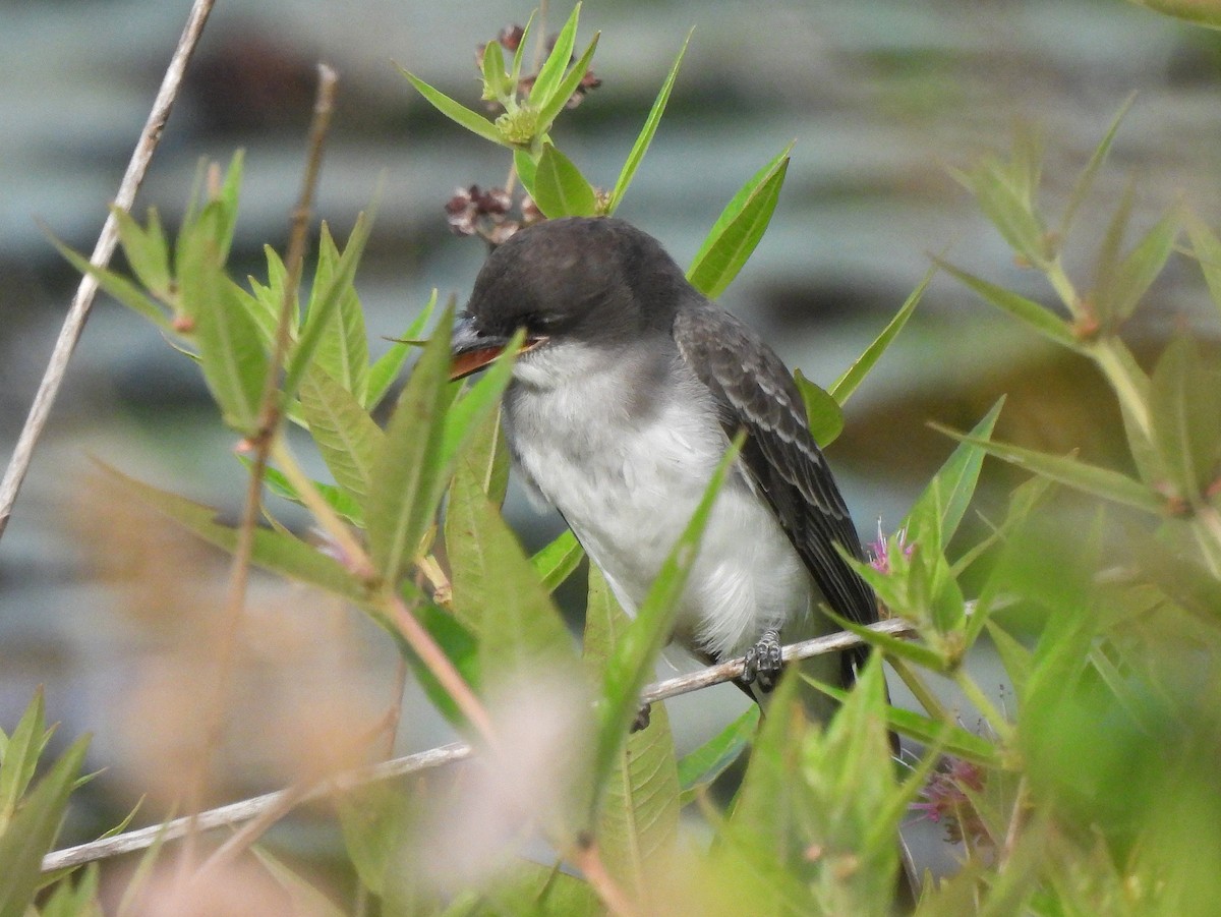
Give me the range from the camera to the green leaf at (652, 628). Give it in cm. About 49.6 cm
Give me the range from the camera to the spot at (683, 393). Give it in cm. About 96.0 cm
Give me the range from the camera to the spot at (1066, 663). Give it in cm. About 51.3 cm
